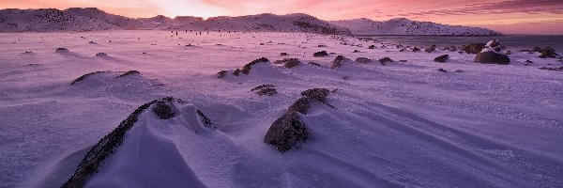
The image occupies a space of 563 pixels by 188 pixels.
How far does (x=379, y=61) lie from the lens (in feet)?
25.7

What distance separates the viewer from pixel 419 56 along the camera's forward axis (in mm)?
10859

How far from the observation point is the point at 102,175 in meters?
1.77

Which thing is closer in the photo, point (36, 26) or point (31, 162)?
point (31, 162)

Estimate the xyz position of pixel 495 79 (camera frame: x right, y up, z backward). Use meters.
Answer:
(3.65, 0.25, -5.63)

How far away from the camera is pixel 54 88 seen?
14.4ft

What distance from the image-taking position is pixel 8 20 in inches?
2146

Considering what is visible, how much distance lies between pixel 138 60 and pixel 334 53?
638 centimetres

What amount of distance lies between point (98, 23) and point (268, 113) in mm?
70700

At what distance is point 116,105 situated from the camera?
349cm

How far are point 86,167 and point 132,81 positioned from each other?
2973 millimetres

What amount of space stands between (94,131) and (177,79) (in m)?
2.54

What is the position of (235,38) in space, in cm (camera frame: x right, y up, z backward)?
(-334, 409, -2423)

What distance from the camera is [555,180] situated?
213 cm

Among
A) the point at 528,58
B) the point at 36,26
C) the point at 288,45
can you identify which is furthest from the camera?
the point at 36,26

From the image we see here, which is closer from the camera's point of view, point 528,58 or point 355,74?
point 355,74

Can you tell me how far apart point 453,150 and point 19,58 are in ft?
29.8

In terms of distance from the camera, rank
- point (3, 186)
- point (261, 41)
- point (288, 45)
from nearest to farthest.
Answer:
1. point (3, 186)
2. point (288, 45)
3. point (261, 41)

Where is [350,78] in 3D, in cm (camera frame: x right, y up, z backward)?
(117, 26, -562)

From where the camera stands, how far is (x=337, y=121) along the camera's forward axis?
2750mm

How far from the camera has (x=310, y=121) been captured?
2695 mm

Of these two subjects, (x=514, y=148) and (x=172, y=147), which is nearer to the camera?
(x=172, y=147)

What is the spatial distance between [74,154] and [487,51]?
975 centimetres
